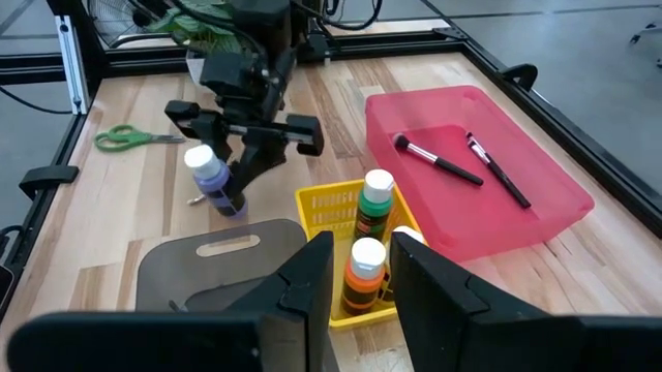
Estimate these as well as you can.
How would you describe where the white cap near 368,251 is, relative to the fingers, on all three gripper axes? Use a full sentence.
The end effector reaches the white cap near 368,251 with its fingertips after moving 0.018 m right, 0.085 m down and 0.134 m forward.
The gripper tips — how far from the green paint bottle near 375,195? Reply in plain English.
Distance from the fingertips to the green paint bottle near 375,195: 0.213 m.
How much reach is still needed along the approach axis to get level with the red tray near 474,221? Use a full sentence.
The red tray lies ahead of the gripper tips, along the gripper axis, by 0.284 m.
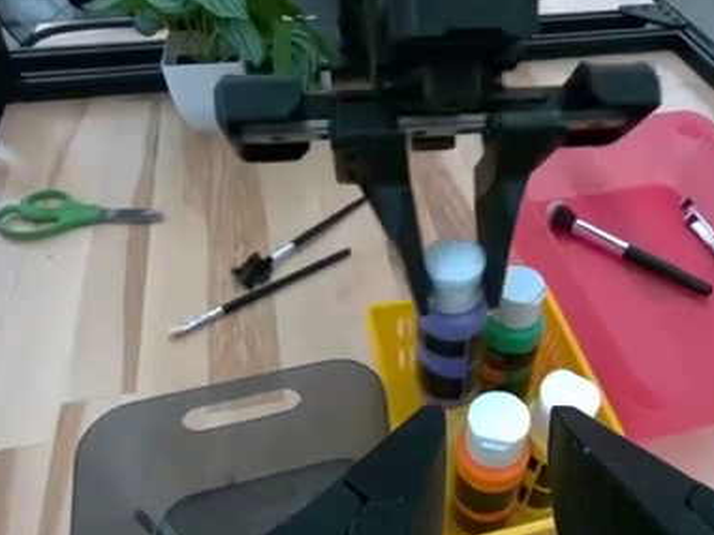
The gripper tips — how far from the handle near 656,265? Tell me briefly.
Distance from the fingertips to the handle near 656,265: 0.391 m.
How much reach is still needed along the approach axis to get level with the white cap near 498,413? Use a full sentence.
The white cap near 498,413 lies ahead of the gripper tips, along the gripper axis, by 0.136 m.
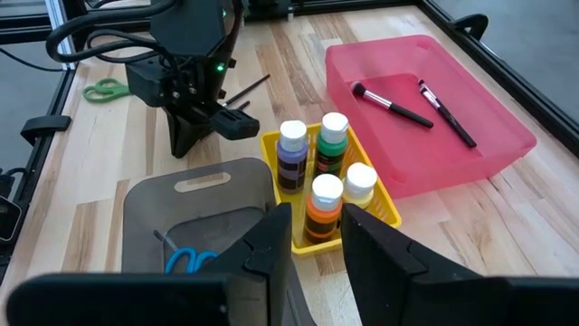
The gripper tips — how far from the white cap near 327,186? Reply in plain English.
Distance from the fingertips to the white cap near 327,186: 0.149 m.
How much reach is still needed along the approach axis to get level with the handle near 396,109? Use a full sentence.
The handle near 396,109 lies ahead of the gripper tips, along the gripper axis, by 0.359 m.
